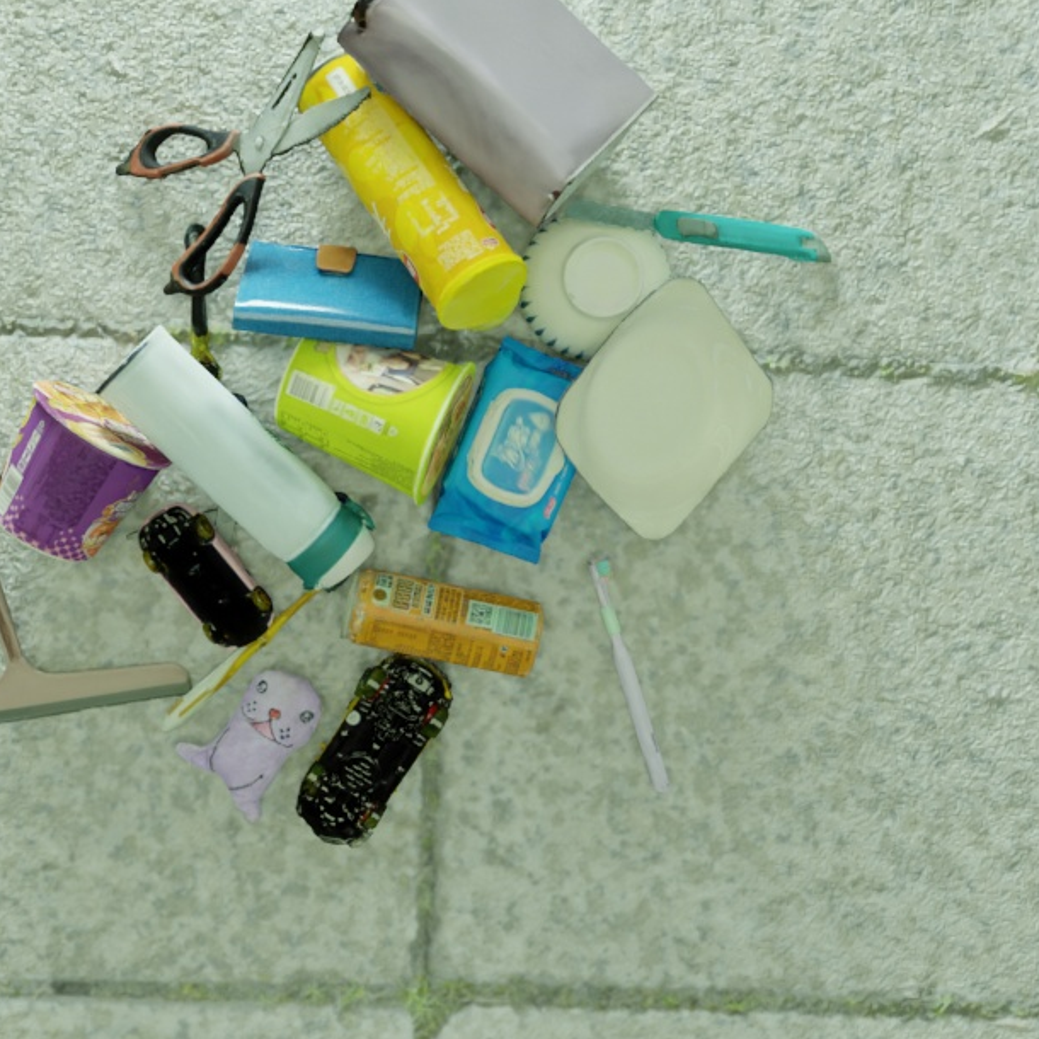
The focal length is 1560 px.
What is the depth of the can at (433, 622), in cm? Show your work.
Edge pixels: (354, 603), (540, 641)
Actual size across the line of sight ≈ 14.2 cm
Size in the image = √((540 − 354)² + (641 − 603)²) = 190 px
Distance from the camera = focal length × actual size ÷ size in the image = 1560 × 14.2 ÷ 190 = 116.6 cm
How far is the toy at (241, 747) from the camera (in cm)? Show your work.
Edge pixels: (311, 682), (220, 780)
Actual size across the line of sight ≈ 10.0 cm
Size in the image = √((311 − 220)² + (780 − 682)²) = 134 px
Distance from the camera = focal length × actual size ÷ size in the image = 1560 × 10.0 ÷ 134 = 116.4 cm
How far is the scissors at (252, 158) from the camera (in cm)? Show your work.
Edge pixels: (360, 86), (200, 295)
Actual size across the line of sight ≈ 19.0 cm
Size in the image = √((360 − 200)² + (295 − 86)²) = 263 px
Distance from the camera = focal length × actual size ÷ size in the image = 1560 × 19.0 ÷ 263 = 112.7 cm
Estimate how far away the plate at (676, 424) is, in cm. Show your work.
Edge pixels: (588, 484), (739, 333)
Actual size across the line of sight ≈ 15.8 cm
Size in the image = √((739 − 588)² + (484 − 333)²) = 214 px
Distance from the camera = focal length × actual size ÷ size in the image = 1560 × 15.8 ÷ 214 = 115.2 cm
